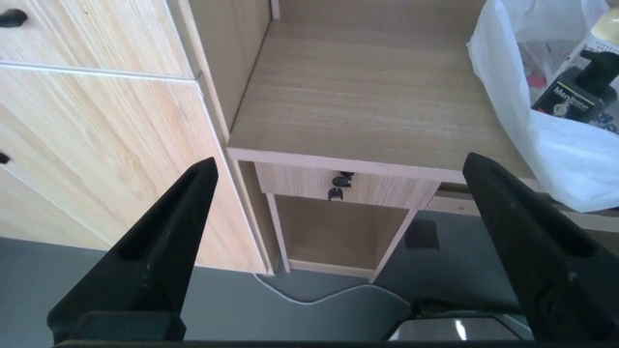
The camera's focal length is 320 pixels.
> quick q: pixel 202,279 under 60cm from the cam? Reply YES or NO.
NO.
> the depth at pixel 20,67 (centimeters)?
37.3cm.
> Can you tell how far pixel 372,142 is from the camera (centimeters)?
44.7cm.
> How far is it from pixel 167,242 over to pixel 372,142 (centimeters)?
38.8cm.
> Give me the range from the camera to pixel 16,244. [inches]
44.0in.
